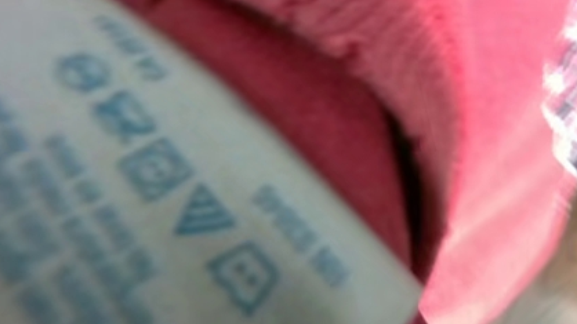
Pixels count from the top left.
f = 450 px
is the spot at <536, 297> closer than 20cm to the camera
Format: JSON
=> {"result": false}
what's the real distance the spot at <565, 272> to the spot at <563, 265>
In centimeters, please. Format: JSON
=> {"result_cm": 1.3}
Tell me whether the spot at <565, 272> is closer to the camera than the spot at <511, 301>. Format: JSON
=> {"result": false}
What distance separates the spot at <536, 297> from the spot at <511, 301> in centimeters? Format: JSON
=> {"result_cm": 6.9}
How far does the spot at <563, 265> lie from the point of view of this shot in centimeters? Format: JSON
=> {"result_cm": 45.9}
